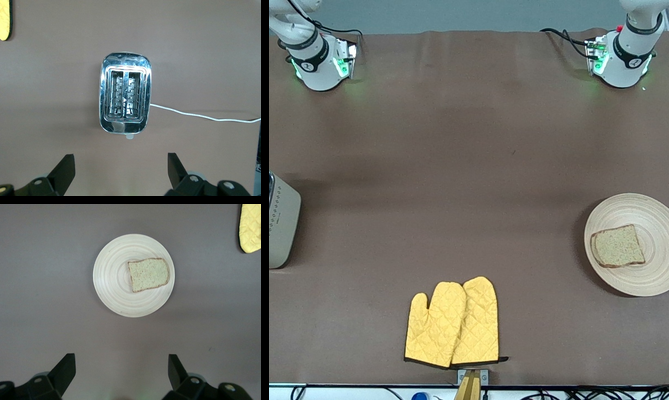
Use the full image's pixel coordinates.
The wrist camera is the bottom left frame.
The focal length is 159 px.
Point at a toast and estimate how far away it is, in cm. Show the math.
Position in the image: (148, 274)
Edges: (130, 277), (169, 270)
Apparent span = sqrt((169 - 130)^2 + (277 - 270)^2) = 40 px
Actual span ≈ 14.5 cm
Distance from the camera = focal length * actual span / apparent span = 159 * 14.5 / 40 = 57.6 cm
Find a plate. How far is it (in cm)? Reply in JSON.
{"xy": [110, 281], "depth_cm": 61.0}
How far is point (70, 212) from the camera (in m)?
0.573
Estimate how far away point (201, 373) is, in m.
0.706
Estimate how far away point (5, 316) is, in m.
0.633
